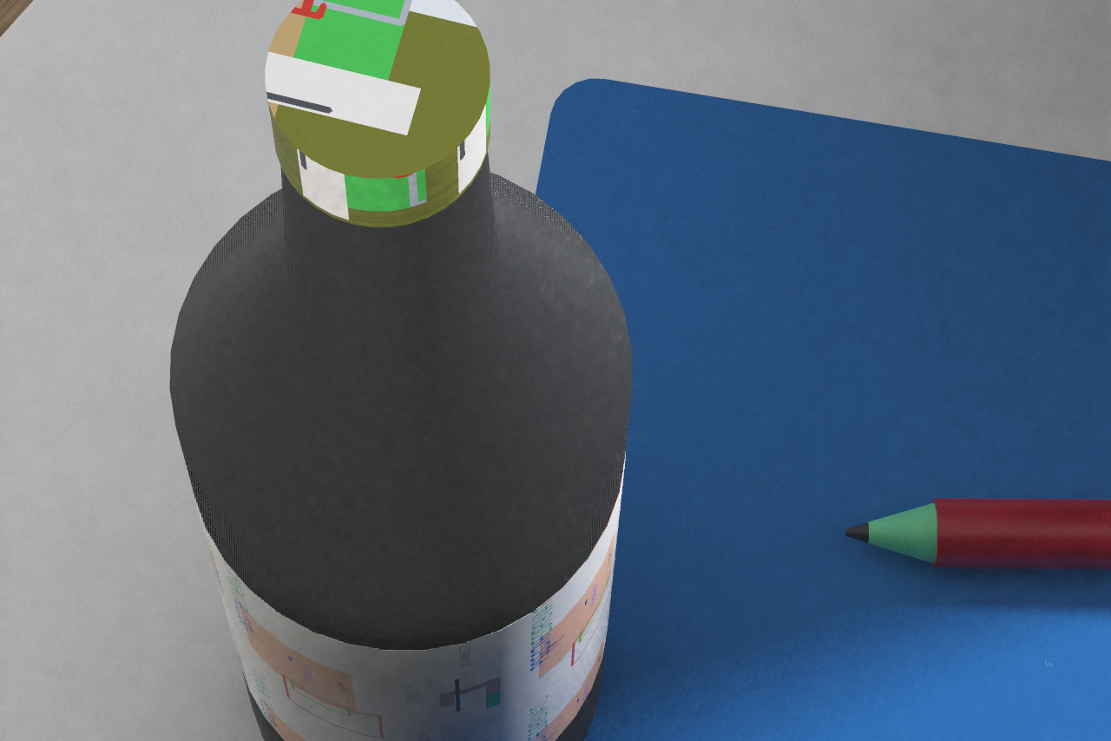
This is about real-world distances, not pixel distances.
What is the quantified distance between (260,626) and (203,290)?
0.079m

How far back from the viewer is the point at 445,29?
0.466 meters

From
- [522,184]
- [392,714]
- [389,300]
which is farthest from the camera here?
[522,184]

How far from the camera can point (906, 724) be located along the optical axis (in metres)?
0.744

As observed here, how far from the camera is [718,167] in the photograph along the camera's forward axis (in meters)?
0.787

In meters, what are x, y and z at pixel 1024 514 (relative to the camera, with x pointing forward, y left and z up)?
(0.744, -0.100, -0.031)

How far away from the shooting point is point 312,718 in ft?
2.158

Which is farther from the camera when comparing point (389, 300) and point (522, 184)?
point (522, 184)

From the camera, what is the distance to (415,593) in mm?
561

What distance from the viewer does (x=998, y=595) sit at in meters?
0.754

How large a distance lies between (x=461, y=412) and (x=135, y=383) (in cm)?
24.9

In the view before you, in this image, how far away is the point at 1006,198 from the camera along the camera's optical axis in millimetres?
785

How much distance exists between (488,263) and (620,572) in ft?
0.820

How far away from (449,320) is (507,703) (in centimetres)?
14.7

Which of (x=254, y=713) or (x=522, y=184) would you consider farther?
(x=522, y=184)

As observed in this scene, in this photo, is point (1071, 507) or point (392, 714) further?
point (1071, 507)

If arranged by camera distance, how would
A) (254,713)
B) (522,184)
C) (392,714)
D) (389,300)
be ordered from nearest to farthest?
(389,300) < (392,714) < (254,713) < (522,184)

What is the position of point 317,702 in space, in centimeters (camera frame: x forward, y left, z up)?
(64.3, 4.4, -6.1)

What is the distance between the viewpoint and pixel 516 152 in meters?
0.788

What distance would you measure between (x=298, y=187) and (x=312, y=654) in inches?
6.06

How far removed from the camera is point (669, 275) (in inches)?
30.62

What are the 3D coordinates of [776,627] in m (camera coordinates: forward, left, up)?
(0.750, -0.048, -0.055)

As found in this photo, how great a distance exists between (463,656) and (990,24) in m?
0.264
